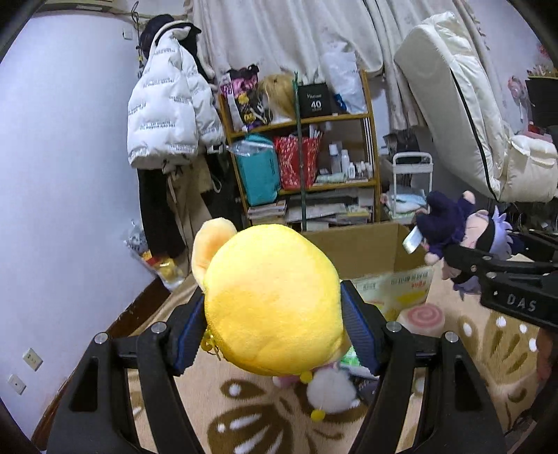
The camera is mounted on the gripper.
> Is the separation between the spot at pixel <394, 278> and the camera under 0.098 meters?
no
> What is the direct line distance between the spot at pixel <251, 99> and the spot at pixel <381, 67> in m?
Somewhere around 0.700 meters.
> What distance is the spot at pixel <378, 111> from the camera at in m?
1.006 meters.
> How far does the spot at pixel <210, 191> sit from the spot at pixel <394, 278> in m?
~1.032 meters
> Does the spot at pixel <210, 191> appear closer to the camera than the spot at pixel <285, 144> in this picture?
no
> If you measured from the camera, would the spot at pixel <381, 67> or the spot at pixel <198, 258> be closer?
Should be the spot at pixel <198, 258>.
